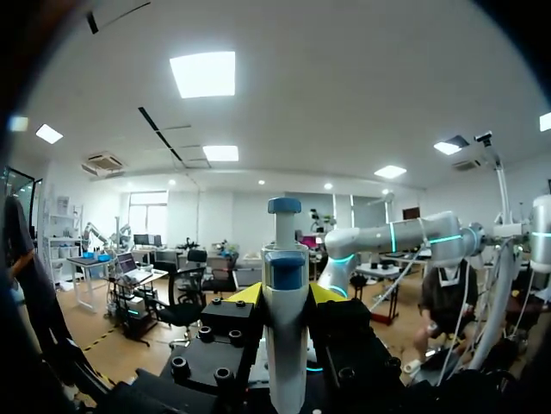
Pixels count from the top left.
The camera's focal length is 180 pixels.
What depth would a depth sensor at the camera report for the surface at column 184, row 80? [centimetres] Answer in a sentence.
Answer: It's about 114 cm away.
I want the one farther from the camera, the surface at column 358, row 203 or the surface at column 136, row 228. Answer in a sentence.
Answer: The surface at column 358, row 203 lies farther out.
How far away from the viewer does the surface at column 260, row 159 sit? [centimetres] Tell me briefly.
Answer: Estimated at 344 cm.
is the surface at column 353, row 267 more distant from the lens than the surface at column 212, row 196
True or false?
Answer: False.
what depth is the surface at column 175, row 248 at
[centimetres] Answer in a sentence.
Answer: The depth is 423 cm.
